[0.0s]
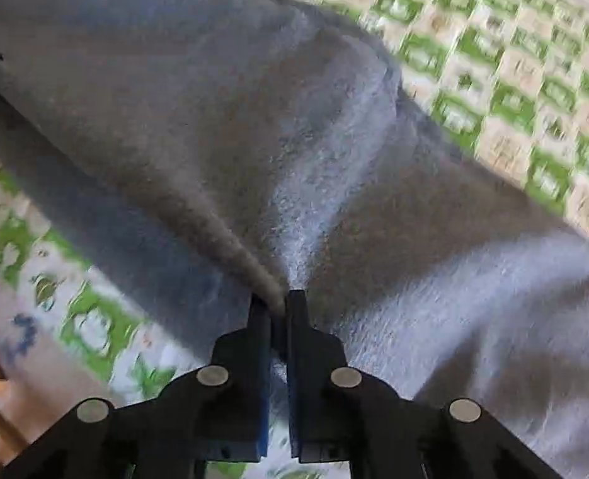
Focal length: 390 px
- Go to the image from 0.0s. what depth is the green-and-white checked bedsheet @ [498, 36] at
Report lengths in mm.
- 274 millimetres
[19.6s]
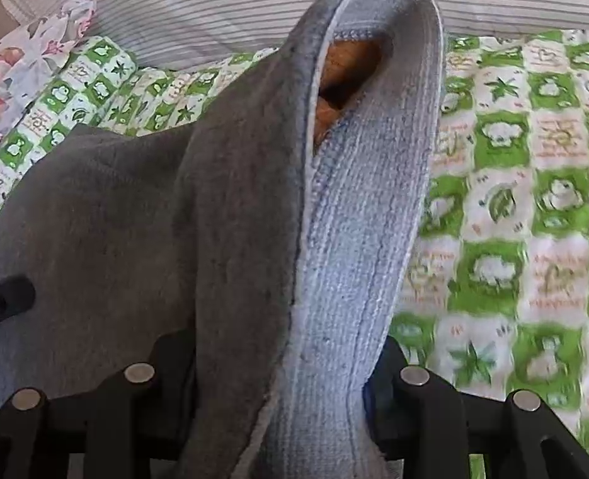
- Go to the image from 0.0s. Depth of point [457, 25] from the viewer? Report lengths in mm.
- 275 millimetres
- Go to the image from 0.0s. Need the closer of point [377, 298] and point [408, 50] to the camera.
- Point [377, 298]
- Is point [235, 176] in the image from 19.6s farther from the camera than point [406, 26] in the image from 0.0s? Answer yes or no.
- No
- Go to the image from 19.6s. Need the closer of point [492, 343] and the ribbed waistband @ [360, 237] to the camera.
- The ribbed waistband @ [360, 237]
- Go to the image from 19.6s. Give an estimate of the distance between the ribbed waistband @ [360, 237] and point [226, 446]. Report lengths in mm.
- 51 millimetres
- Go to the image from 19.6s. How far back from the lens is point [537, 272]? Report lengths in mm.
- 176 millimetres
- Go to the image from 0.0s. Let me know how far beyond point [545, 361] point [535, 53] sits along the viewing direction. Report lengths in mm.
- 109 millimetres
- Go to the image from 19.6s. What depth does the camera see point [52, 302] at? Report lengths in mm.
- 167 millimetres
